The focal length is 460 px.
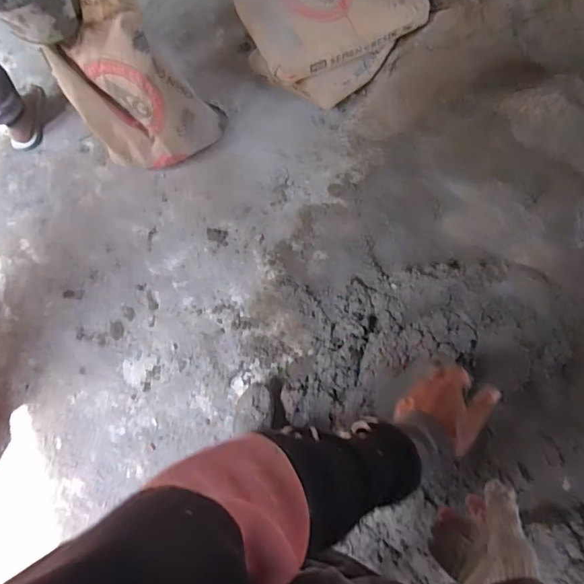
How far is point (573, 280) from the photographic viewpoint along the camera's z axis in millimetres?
1325

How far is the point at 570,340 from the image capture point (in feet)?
4.250

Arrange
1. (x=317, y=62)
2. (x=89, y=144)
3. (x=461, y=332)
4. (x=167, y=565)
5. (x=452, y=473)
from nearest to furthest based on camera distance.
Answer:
(x=167, y=565), (x=452, y=473), (x=461, y=332), (x=317, y=62), (x=89, y=144)

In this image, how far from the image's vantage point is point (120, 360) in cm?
143.4

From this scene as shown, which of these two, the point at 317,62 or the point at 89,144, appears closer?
the point at 317,62

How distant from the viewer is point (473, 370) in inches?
51.82

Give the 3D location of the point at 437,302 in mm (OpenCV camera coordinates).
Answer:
(438, 29, 1336)

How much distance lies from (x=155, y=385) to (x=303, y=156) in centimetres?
87.6

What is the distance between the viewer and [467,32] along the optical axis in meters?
1.515

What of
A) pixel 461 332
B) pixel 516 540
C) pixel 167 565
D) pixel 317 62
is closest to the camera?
pixel 167 565

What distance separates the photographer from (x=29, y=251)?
1.556 metres

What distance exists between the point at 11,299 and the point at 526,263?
62.65 inches

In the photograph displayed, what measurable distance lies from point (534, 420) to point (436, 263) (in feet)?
1.732

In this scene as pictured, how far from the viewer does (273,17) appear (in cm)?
148.1

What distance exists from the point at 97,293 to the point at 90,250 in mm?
149

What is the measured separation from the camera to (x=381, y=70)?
1.586 meters

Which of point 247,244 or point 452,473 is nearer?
point 452,473

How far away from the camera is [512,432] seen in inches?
49.09

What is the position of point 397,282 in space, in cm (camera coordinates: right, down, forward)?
(32.8, -3.0, 138.0)

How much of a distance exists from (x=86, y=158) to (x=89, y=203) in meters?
0.164

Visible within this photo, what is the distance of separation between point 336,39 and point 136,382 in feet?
4.019

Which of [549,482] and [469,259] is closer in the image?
[549,482]

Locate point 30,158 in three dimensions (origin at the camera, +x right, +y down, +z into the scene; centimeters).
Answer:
(-87.7, -46.2, 166.9)
